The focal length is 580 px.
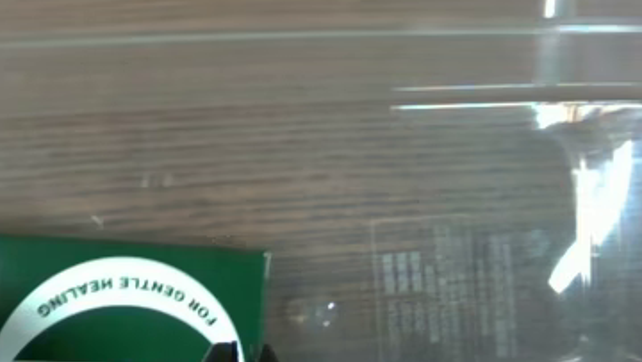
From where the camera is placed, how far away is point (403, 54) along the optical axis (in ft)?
0.576

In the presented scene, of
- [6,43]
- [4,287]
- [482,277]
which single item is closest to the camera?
[4,287]

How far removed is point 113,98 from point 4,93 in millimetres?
29

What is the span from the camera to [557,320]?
18.5 centimetres

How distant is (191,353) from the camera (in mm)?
127

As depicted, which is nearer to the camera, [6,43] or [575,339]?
[6,43]

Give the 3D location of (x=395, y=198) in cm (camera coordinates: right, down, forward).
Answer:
(2.1, 0.5, 17.4)

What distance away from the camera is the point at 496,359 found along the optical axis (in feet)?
0.591

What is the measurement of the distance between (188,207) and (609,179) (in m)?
0.130

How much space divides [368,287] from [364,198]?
1.01 inches

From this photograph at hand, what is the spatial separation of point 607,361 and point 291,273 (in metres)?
0.102

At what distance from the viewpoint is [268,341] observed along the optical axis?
0.535 feet

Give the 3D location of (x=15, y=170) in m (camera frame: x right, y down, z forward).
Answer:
(-0.083, -0.003, 0.147)

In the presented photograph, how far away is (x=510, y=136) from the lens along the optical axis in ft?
0.603

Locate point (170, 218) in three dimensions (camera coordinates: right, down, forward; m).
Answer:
(-0.042, 0.010, 0.157)

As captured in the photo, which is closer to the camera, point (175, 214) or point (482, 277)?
point (175, 214)

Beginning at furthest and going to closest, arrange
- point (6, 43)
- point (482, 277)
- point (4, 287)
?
point (482, 277)
point (6, 43)
point (4, 287)

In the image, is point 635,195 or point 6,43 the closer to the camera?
point 6,43

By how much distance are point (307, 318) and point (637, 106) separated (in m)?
0.124

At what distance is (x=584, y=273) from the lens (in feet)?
0.618

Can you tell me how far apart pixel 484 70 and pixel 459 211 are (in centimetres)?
4.3

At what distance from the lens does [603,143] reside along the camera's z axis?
0.628ft

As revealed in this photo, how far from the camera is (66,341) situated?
4.78 inches
